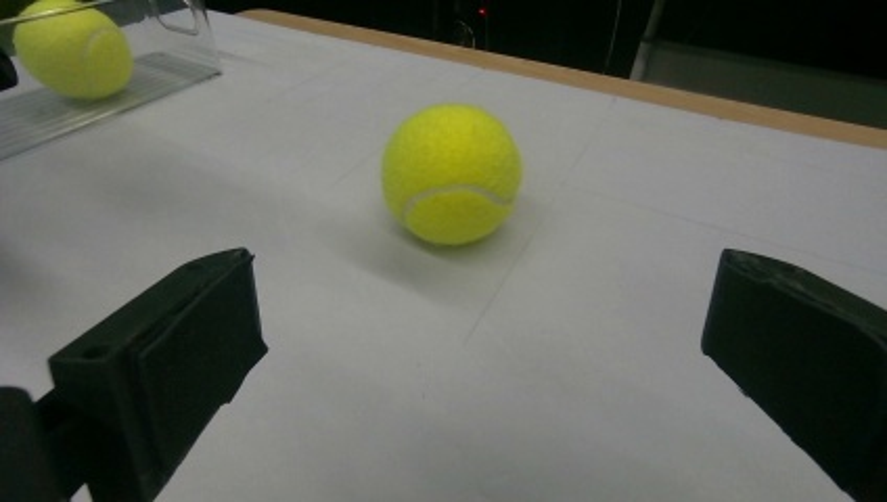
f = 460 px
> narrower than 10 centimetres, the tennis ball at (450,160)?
Yes.
